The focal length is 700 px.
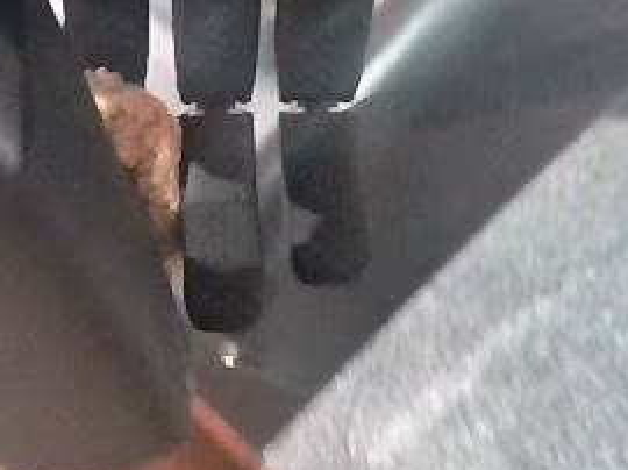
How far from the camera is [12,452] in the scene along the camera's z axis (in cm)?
6.8

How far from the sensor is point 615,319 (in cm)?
17.0

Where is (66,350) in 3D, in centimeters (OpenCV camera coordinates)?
(-2.2, 1.0, 6.1)

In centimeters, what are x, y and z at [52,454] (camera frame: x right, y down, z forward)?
(-2.7, 2.3, 7.1)

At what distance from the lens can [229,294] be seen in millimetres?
104

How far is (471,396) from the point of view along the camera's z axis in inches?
7.10

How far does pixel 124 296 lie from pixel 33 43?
26 mm

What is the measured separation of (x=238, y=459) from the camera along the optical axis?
108mm

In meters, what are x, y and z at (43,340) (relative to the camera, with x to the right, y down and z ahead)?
(-0.023, 0.009, 0.059)

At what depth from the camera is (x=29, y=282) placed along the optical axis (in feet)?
0.178

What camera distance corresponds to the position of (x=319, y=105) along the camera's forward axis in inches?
4.65

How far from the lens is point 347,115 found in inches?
4.74

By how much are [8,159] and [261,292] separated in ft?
0.205

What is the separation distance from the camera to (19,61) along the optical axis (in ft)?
0.157
